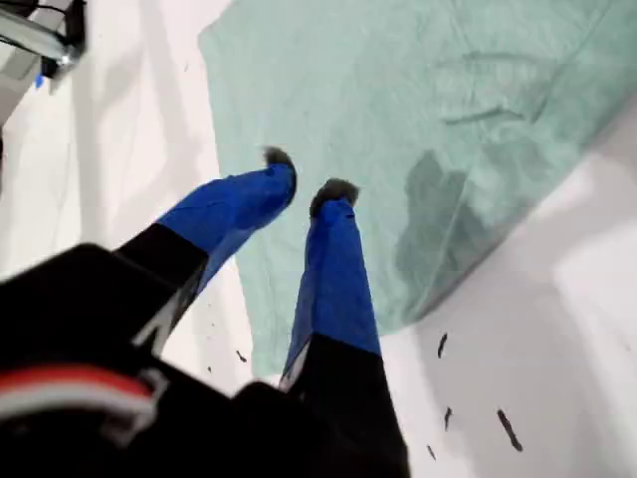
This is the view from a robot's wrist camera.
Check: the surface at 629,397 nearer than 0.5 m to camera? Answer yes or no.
Yes
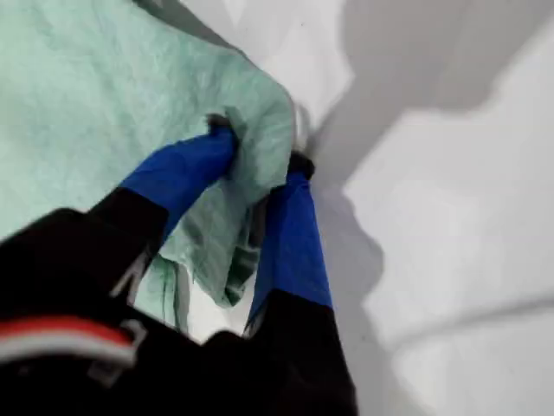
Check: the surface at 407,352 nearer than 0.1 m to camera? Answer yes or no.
No
